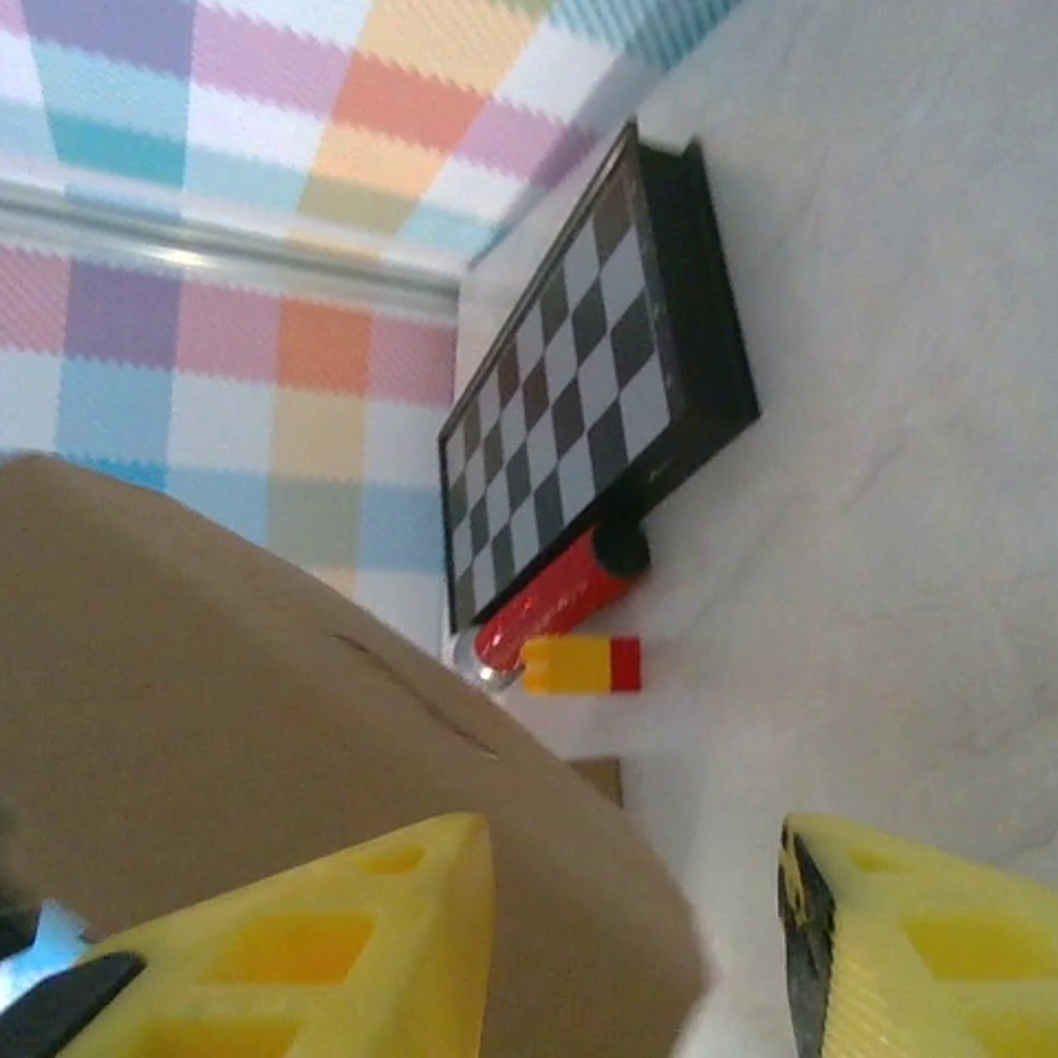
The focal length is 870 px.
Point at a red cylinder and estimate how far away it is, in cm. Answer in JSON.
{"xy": [609, 556], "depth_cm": 48.0}
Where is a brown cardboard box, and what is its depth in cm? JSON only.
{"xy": [181, 721], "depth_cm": 11.7}
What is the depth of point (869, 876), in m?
0.075
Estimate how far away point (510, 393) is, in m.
0.595
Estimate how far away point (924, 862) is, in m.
0.077
